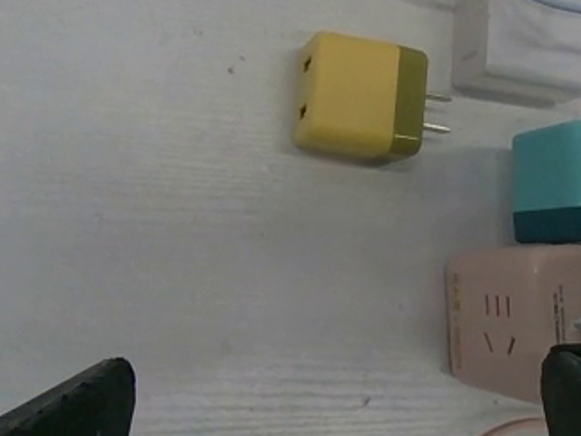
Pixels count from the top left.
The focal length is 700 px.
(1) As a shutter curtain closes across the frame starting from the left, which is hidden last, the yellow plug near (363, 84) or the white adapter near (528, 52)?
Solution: The white adapter.
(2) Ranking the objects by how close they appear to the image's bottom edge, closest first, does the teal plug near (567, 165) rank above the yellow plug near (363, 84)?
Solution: Yes.
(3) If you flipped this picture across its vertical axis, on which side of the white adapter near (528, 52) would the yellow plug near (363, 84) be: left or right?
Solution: Right.
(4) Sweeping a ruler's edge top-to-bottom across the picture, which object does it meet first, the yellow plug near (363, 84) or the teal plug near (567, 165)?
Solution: The yellow plug.
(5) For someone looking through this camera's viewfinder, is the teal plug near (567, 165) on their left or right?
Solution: Right.
